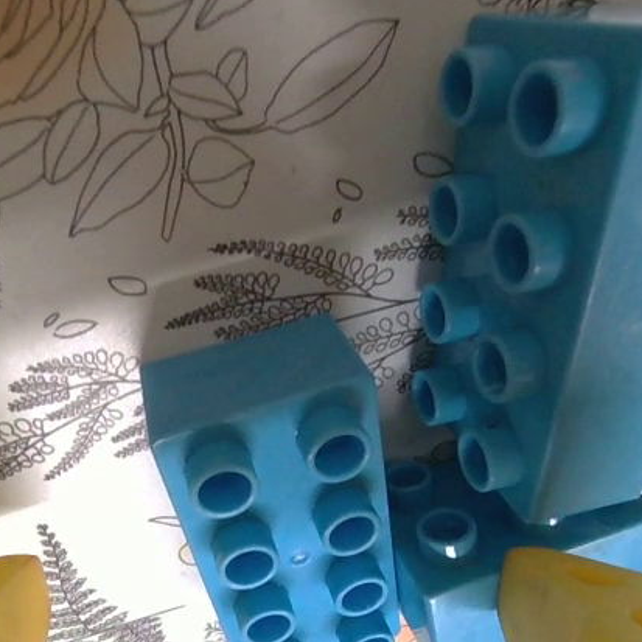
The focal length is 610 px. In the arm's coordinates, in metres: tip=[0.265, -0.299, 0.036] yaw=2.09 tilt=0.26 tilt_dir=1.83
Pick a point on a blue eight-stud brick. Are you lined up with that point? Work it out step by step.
Blue eight-stud brick: pixel (279, 529)
Where the gripper would land: (271, 578)
Offset right in the image ≈ 0.001 m
Offset up in the image ≈ 0.008 m
Image right, in the arm's axes = (cos(yaw), sin(yaw)) = (cos(2.09), sin(2.09)) = (-0.496, 0.868)
Image up, in the arm's axes = (-sin(yaw), cos(yaw)) = (-0.868, -0.496)
Move = offset right × image right + offset up × image up = 0.001 × (-0.496, 0.868) + 0.008 × (-0.868, -0.496) = (-0.007, -0.003) m
Target = tip + move = (0.265, -0.299) + (-0.007, -0.003) = (0.258, -0.302) m
Length of the move = √((-0.007)² + (-0.003)²) = 0.008 m
Lined up (within 0.02 m)? 0.008 < 0.02, so yes
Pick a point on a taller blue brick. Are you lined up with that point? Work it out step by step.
Taller blue brick: pixel (566, 263)
Where the gripper would land: (271, 578)
Offset right in the image ≈ 0.032 m
Offset up in the image ≈ 0.051 m
Image right, in the arm's axes = (cos(yaw), sin(yaw)) = (cos(2.09), sin(2.09)) = (-0.496, 0.868)
Image up, in the arm's axes = (-sin(yaw), cos(yaw)) = (-0.868, -0.496)
Move = offset right × image right + offset up × image up = 0.032 × (-0.496, 0.868) + 0.051 × (-0.868, -0.496) = (-0.060, 0.002) m
Target = tip + move = (0.265, -0.299) + (-0.060, 0.002) = (0.205, -0.297) m
Length of the move = √((-0.060)² + 0.002²) = 0.060 m
Lined up (within 0.02 m)? 0.060 ≥ 0.02, so no
